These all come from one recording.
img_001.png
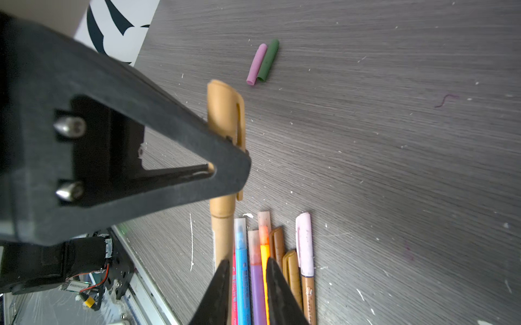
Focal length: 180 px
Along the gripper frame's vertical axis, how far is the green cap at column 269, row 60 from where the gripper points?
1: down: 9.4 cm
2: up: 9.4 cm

2

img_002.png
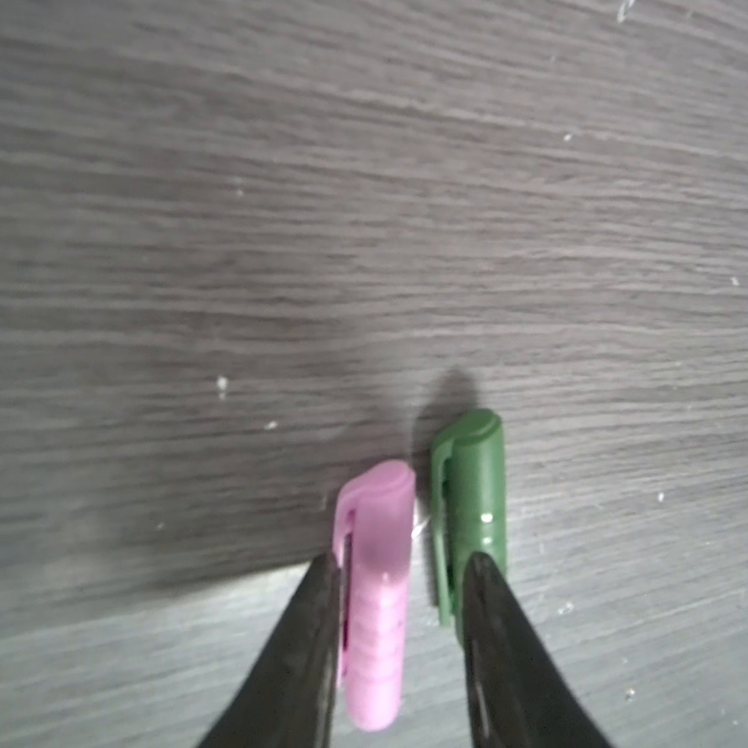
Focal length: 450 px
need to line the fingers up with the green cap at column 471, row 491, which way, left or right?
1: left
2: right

2

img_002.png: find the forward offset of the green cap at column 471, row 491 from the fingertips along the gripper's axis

1.2 cm

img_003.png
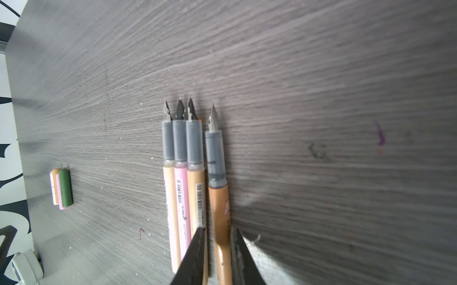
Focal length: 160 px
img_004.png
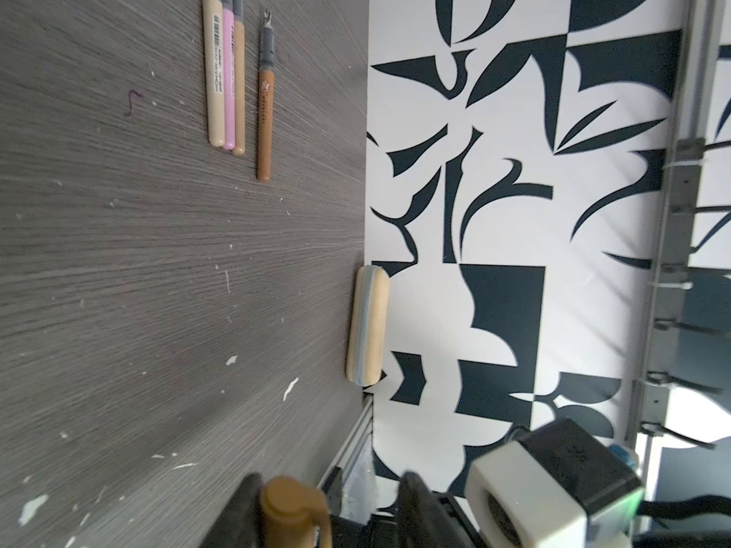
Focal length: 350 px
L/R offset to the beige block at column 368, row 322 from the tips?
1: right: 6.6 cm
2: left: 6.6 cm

1

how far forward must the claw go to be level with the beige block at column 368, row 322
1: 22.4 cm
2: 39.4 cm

2

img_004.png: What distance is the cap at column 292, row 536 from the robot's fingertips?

1.4 cm

